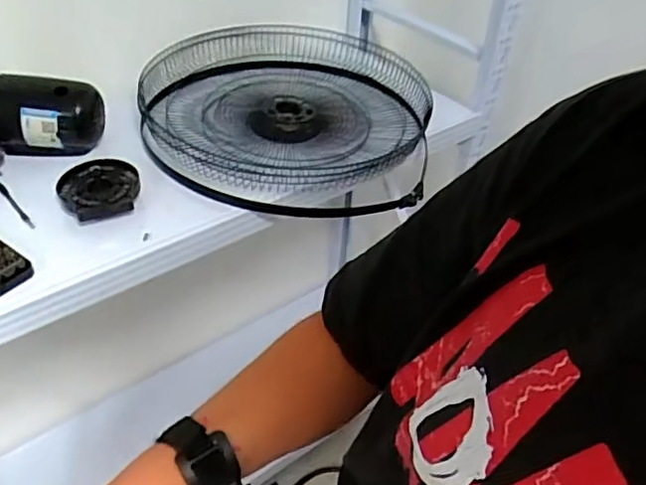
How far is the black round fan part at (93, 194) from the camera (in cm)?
88.0
